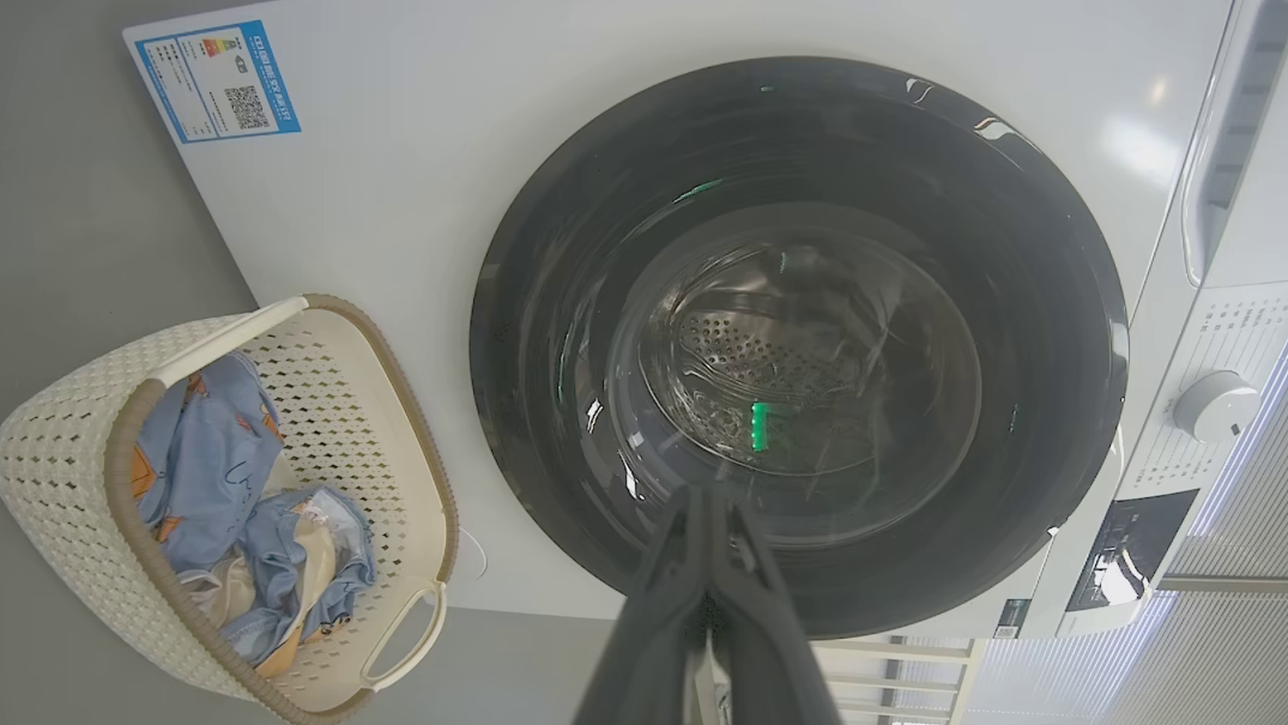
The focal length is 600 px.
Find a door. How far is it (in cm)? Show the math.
Position in the image: (557, 252)
Edge pixels: (481, 269), (1120, 413)
Apparent span = √((1120 - 481)² + (413 - 269)²) = 655 px
Actual span ≈ 45.0 cm
Depth = focal length × actual span / apparent span = 600 × 45.0 / 655 = 41.2 cm
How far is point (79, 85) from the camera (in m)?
0.353
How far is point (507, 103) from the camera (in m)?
0.362
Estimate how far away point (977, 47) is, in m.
0.324
